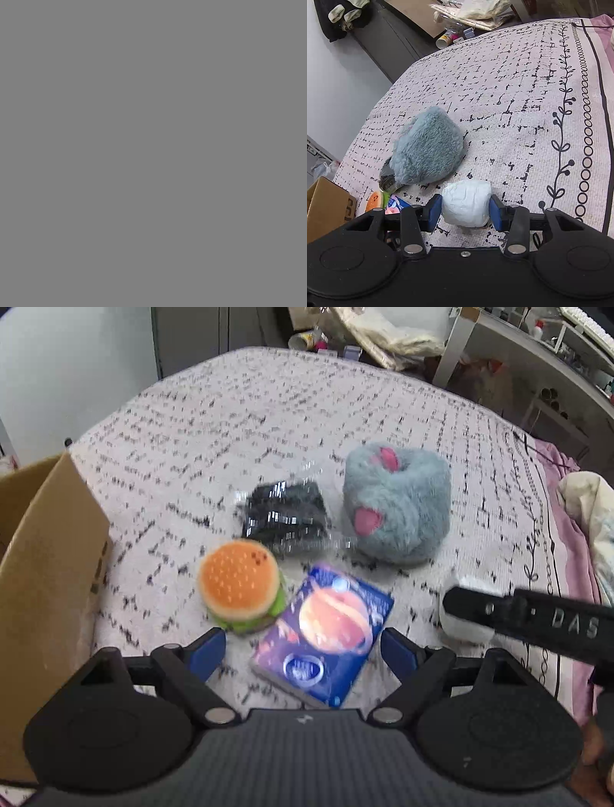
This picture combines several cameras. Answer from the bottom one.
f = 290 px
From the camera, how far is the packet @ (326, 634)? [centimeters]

13.8 cm

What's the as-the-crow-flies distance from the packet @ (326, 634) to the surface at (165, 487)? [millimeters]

202 mm

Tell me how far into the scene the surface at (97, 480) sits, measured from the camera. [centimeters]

24.5 cm

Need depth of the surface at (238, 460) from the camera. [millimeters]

258 mm

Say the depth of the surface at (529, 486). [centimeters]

28.9 cm

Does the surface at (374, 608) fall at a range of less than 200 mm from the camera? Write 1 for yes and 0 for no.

1

